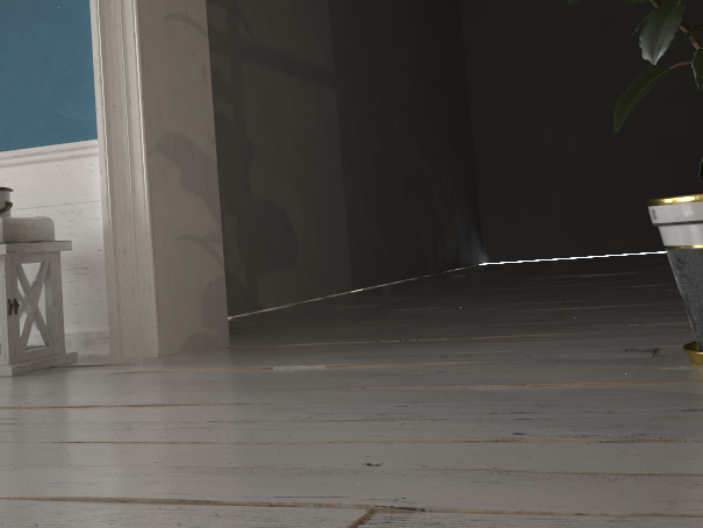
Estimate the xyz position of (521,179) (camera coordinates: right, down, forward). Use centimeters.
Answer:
(138, -69, 843)

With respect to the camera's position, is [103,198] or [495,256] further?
[495,256]

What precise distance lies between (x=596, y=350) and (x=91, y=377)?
112 cm

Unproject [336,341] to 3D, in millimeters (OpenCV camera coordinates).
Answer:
(-42, 203, 2791)

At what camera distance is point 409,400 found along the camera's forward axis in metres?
1.72

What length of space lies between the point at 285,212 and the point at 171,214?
1.89 m

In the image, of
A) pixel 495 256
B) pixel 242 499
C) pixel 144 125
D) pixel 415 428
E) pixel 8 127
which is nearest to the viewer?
pixel 242 499

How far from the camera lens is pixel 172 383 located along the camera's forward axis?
2.16 meters

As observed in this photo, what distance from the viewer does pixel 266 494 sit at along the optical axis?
1.13m

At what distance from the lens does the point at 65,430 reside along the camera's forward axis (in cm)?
165

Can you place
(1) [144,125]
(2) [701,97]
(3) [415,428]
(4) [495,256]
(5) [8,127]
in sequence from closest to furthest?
(3) [415,428] < (1) [144,125] < (5) [8,127] < (2) [701,97] < (4) [495,256]

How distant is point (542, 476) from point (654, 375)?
28.7 inches

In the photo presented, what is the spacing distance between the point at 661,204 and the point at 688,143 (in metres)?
6.54

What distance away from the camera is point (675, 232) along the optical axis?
5.99 feet

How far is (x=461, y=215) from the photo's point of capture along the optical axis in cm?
794

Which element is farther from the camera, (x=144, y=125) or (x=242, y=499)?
(x=144, y=125)

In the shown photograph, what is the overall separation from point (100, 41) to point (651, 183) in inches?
242

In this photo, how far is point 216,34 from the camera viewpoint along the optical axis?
4.15m

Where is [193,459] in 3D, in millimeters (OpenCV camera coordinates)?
(-204, 250, 1357)

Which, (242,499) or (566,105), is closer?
(242,499)

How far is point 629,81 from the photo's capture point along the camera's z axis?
319 inches

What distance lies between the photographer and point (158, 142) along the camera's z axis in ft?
9.15

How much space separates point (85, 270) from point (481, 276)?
371 cm
